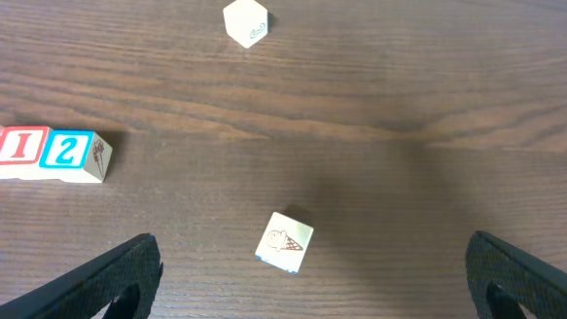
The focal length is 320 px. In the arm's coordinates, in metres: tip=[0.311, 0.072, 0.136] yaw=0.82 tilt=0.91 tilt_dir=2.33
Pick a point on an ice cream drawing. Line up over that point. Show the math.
Ice cream drawing: pixel (279, 241)
Where the gripper would land: (291, 286)
Gap right in the image ≈ -0.010 m
Gap up in the image ≈ 0.025 m
Image right, in the arm's axes = (cos(yaw), sin(yaw)) = (cos(0.82), sin(0.82)) = (0.682, 0.731)
Image up, in the arm's axes = (-sin(yaw), cos(yaw)) = (-0.731, 0.682)
Move = gap right × image right + gap up × image up = -0.010 × (0.682, 0.731) + 0.025 × (-0.731, 0.682) = (-0.025, 0.010) m
Target = tip + move = (0.311, 0.072) + (-0.025, 0.010) = (0.286, 0.082) m
Length of the move = √((-0.025)² + 0.010²) = 0.027 m
Already lined up (within 0.02 m)? 0.027 ≥ 0.02, so no
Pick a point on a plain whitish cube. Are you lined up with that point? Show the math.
Plain whitish cube: pixel (245, 14)
Where the gripper would land: (291, 286)
Gap right in the image ≈ -0.051 m
Gap up in the image ≈ 0.225 m
Image right, in the arm's axes = (cos(yaw), sin(yaw)) = (cos(0.82), sin(0.82)) = (0.682, 0.731)
Image up, in the arm's axes = (-sin(yaw), cos(yaw)) = (-0.731, 0.682)
Move = gap right × image right + gap up × image up = -0.051 × (0.682, 0.731) + 0.225 × (-0.731, 0.682) = (-0.199, 0.116) m
Target = tip + move = (0.311, 0.072) + (-0.199, 0.116) = (0.112, 0.188) m
Length of the move = √((-0.199)² + 0.116²) = 0.230 m
Lined up (within 0.02 m)? 0.230 ≥ 0.02, so no
